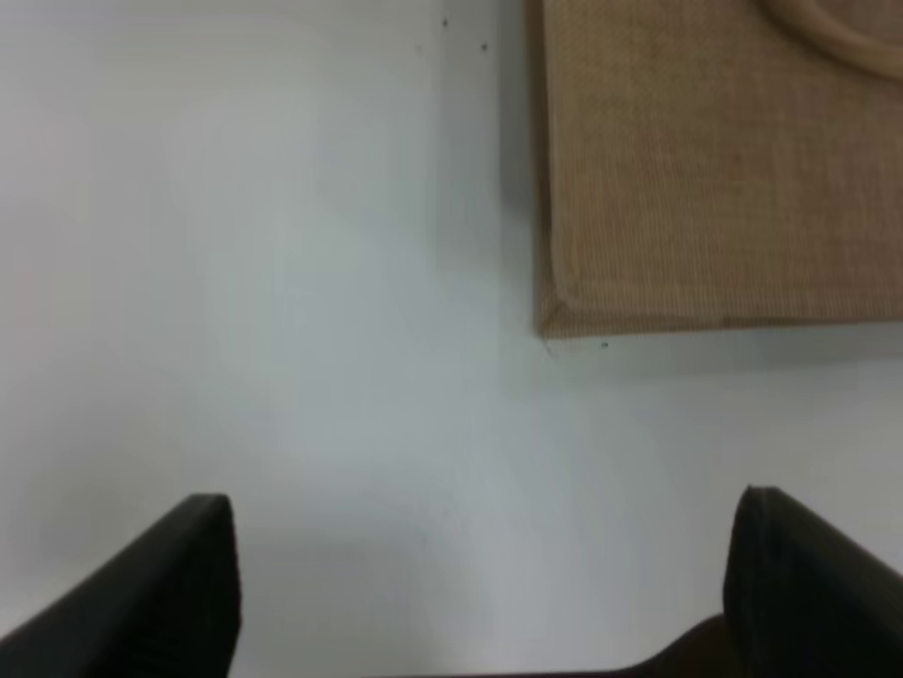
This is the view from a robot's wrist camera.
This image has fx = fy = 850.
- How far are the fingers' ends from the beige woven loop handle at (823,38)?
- 0.348 m, roughly.
